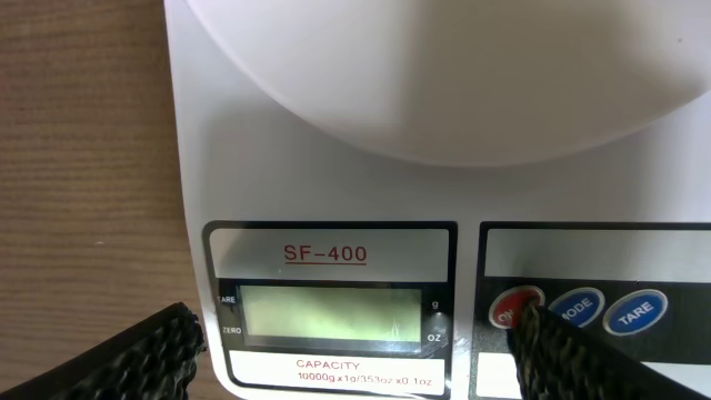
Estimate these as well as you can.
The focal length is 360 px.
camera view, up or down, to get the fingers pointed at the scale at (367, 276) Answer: up
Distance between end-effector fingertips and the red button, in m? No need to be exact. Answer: 0.04
